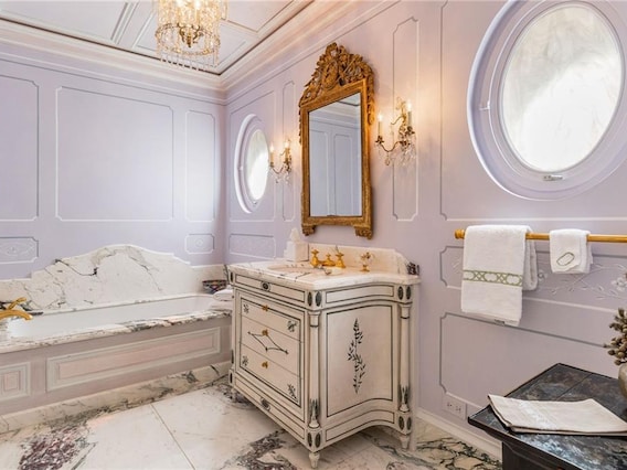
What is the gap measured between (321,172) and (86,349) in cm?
207

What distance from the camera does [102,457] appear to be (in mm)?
1994

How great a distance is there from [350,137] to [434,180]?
729 millimetres

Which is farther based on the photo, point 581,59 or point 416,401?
point 416,401

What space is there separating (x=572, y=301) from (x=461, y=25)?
145cm

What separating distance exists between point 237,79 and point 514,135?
2.96m

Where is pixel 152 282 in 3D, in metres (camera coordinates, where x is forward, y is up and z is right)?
(3.74, -0.49, -1.64)

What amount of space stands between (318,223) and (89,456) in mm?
1991

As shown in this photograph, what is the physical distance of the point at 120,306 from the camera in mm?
3420

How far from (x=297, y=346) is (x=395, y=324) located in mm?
586

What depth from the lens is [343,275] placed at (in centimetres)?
215

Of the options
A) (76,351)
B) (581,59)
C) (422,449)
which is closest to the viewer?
(581,59)

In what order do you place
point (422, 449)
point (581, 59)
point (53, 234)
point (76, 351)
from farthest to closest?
1. point (53, 234)
2. point (76, 351)
3. point (422, 449)
4. point (581, 59)

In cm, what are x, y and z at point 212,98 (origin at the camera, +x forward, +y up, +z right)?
(412, 153, -113)

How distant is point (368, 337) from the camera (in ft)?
6.81

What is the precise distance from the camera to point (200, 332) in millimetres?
2985

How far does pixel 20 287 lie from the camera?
3104 millimetres

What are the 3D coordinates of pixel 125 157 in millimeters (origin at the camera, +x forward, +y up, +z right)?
(3606, 765, -1851)

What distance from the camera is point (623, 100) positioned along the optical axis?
1463 mm

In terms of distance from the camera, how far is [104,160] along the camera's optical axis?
11.5ft

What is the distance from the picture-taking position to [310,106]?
2.84 meters

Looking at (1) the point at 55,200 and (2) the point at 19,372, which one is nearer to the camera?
(2) the point at 19,372
